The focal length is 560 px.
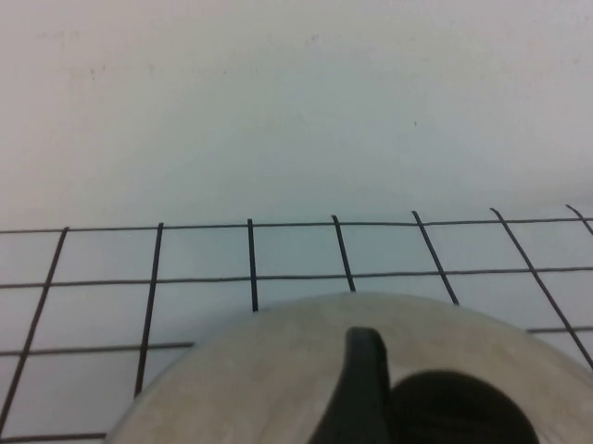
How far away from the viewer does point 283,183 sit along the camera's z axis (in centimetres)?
33.2

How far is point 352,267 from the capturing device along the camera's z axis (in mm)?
288

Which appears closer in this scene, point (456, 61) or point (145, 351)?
point (145, 351)

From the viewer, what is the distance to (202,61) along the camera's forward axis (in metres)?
0.288

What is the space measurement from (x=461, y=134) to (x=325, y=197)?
8.8cm

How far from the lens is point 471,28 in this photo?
298mm

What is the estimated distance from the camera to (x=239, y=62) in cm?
29.1

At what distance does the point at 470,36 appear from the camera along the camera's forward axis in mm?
300

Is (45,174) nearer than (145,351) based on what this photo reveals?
No

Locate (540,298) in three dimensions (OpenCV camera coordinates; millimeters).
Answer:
(122, 34, 278)

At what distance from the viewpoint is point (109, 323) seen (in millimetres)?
248

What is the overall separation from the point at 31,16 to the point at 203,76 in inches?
3.27

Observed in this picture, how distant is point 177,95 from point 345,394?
24.1cm

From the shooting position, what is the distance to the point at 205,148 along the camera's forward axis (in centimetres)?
31.4

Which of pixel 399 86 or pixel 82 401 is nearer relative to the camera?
pixel 82 401

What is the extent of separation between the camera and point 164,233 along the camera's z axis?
12.08 inches

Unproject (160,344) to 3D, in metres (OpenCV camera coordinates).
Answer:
(-0.056, 0.049, 0.238)

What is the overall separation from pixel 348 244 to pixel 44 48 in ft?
0.597

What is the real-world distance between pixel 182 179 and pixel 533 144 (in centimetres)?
21.1

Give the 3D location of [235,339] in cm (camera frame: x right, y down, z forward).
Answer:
(-2.1, 4.0, 20.1)

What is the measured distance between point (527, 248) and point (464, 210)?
4.7 cm
